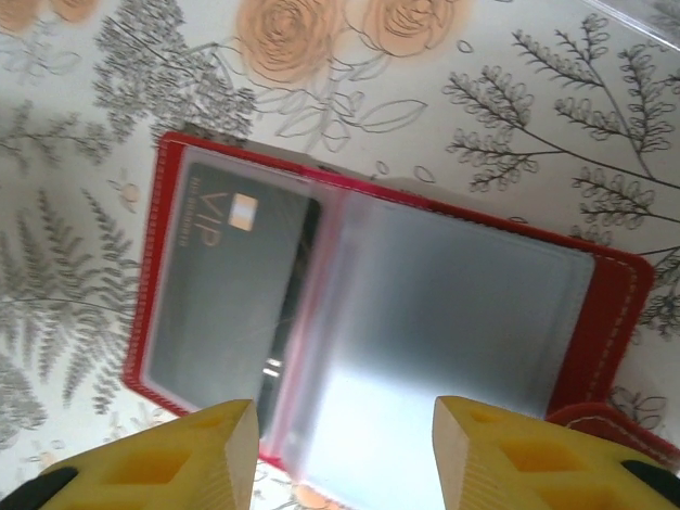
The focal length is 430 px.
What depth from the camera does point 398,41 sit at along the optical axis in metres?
0.125

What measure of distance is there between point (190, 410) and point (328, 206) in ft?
0.318

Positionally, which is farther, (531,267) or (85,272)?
(85,272)

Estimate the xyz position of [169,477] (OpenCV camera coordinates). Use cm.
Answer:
(-2.9, 3.8, 7.2)

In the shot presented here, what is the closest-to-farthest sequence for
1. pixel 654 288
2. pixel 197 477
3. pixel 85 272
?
1. pixel 197 477
2. pixel 654 288
3. pixel 85 272

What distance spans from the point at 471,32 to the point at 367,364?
0.336 feet

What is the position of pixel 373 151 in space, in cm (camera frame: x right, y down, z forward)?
(1.0, -3.2, 13.1)

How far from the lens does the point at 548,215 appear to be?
0.113 meters

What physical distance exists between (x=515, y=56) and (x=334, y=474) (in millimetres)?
140

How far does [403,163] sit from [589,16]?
0.059 m

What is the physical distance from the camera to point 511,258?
0.386 feet

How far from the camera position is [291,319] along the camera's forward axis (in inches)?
5.64

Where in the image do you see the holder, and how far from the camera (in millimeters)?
(617, 321), 108 millimeters

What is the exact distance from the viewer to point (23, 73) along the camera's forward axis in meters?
0.192

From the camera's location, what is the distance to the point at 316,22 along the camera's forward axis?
0.135 m

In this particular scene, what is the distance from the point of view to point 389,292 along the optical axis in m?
0.131

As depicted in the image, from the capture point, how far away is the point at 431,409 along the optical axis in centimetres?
12.8

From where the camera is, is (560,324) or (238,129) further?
(238,129)
